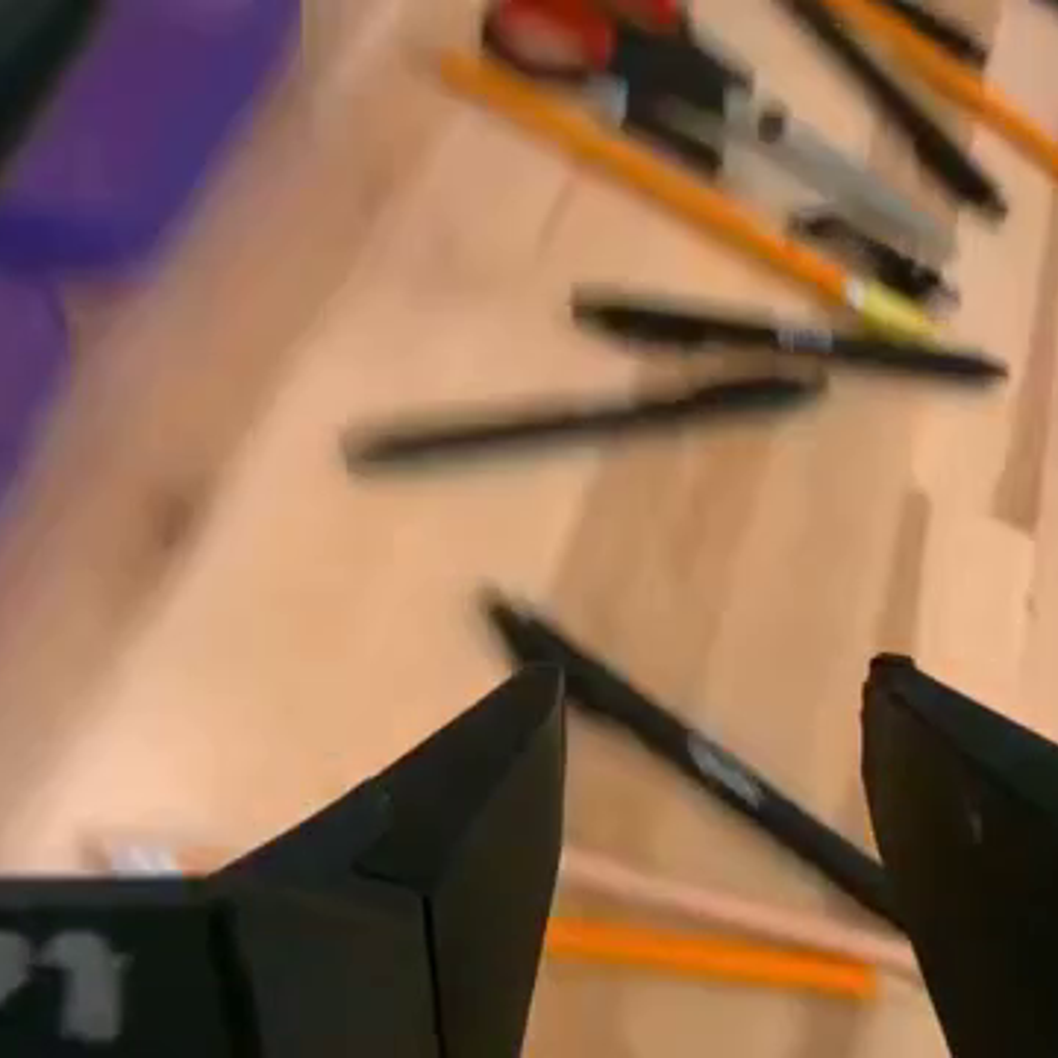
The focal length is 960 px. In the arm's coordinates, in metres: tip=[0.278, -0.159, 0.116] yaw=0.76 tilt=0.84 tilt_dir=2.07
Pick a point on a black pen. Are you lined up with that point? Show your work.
Black pen: at (689, 762)
Where the gripper would land if lowered straight down: (527, 854)
Gap right in the image ≈ 0.038 m
Gap up in the image ≈ 0.023 m
Image right, in the arm's axes = (cos(yaw), sin(yaw)) = (cos(0.76), sin(0.76)) = (0.725, 0.689)
Image up, in the arm's axes = (-sin(yaw), cos(yaw)) = (-0.689, 0.725)
Move = gap right × image right + gap up × image up = 0.038 × (0.725, 0.689) + 0.023 × (-0.689, 0.725) = (0.012, 0.043) m
Goal = tip + move = (0.278, -0.159) + (0.012, 0.043) = (0.290, -0.116) m
Length of the move = √(0.012² + 0.043²) = 0.045 m
Lined up (within 0.02 m)? 0.045 ≥ 0.02, so no
